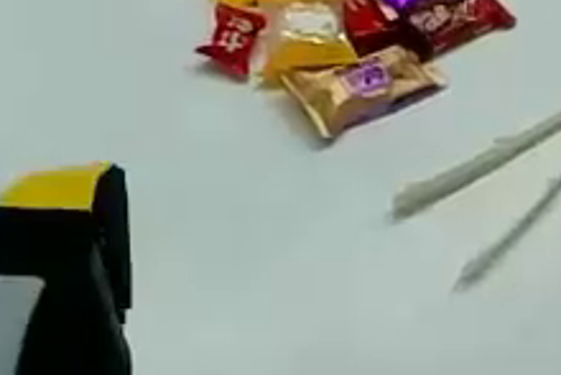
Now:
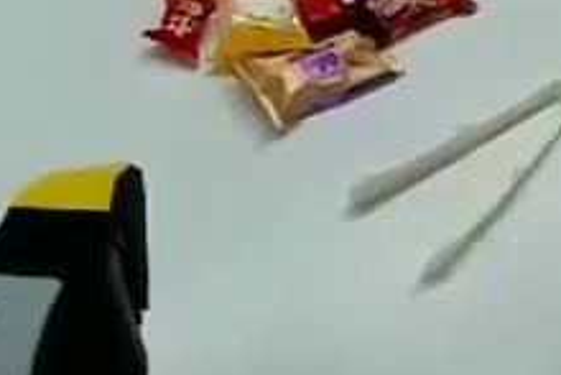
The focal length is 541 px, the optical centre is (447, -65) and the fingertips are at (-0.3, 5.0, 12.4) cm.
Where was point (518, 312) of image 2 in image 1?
[549, 314]
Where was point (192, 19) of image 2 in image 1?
[242, 35]
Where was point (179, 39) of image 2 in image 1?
[230, 54]
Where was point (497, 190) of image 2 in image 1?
[532, 197]
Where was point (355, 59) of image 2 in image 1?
[399, 73]
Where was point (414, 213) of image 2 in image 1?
[453, 218]
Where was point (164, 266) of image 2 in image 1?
[202, 270]
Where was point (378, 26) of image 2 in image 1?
[421, 41]
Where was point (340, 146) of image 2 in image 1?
[384, 155]
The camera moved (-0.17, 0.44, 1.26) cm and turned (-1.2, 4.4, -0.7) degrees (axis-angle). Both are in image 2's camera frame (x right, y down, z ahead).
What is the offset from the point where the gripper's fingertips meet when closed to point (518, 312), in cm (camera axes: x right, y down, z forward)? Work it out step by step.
In image 1: (549, 314)
Lens distortion: too large to triangulate
Depth by eye ~ 17.3 cm
Right of the camera ~ 2.8 cm
Down from the camera ~ 14.8 cm
Offset = (right, down, depth) - fingertips = (2.8, 14.8, 17.3) - (-0.3, 5.0, 12.4) = (3.1, 9.8, 4.9) cm
Between the fingers? no
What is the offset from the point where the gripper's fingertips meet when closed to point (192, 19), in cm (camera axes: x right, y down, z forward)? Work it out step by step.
In image 1: (242, 35)
Lens distortion: too large to triangulate
Depth by eye ~ 25.5 cm
Right of the camera ~ -13.1 cm
Down from the camera ~ 4.3 cm
Offset = (right, down, depth) - fingertips = (-13.1, 4.3, 25.5) - (-0.3, 5.0, 12.4) = (-12.8, -0.7, 13.1) cm
Between the fingers? no
